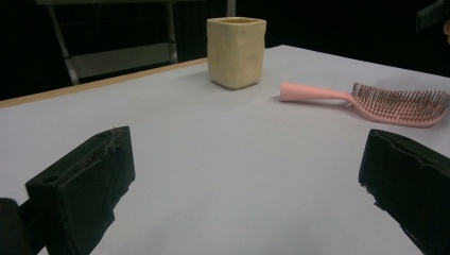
(1) Would you mind estimating how wide the cup seen at (x=237, y=33) is? Roughly is fine.
Solution: about 100 millimetres
